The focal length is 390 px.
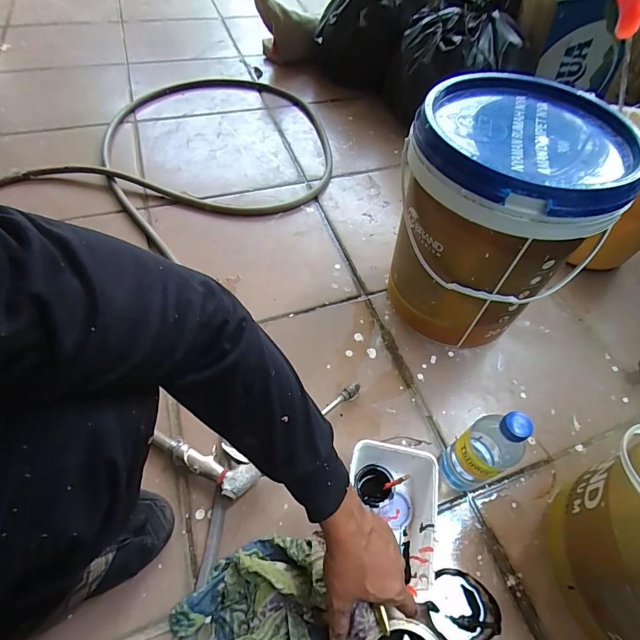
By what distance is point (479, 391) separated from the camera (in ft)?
2.272

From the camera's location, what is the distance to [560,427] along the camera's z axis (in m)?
0.658

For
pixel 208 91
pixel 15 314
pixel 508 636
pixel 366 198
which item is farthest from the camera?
pixel 208 91

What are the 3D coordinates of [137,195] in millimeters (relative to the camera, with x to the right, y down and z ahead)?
(-453, -311, 967)

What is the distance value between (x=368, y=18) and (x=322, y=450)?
1.310 meters

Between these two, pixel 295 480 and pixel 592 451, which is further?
pixel 592 451

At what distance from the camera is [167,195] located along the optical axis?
0.958m

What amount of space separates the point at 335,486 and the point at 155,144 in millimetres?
1148

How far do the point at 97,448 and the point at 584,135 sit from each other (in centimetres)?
66.6

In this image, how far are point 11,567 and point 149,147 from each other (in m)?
1.157

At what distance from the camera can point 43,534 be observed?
25.0cm

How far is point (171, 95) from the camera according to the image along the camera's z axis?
1236mm

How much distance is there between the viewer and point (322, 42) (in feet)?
4.270

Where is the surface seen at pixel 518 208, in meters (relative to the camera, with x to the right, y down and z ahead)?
(0.238, -0.133, 0.449)

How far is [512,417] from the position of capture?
0.447 meters

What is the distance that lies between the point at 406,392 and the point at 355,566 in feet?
1.115

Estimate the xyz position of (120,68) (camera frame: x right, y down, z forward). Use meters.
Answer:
(-0.727, -0.920, 1.405)

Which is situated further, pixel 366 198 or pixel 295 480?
pixel 366 198

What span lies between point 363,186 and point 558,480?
771 millimetres

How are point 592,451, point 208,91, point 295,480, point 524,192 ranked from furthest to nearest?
point 208,91 → point 592,451 → point 524,192 → point 295,480

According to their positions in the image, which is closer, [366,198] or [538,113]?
[538,113]

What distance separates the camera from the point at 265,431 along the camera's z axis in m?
0.344

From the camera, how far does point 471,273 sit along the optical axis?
0.569 m
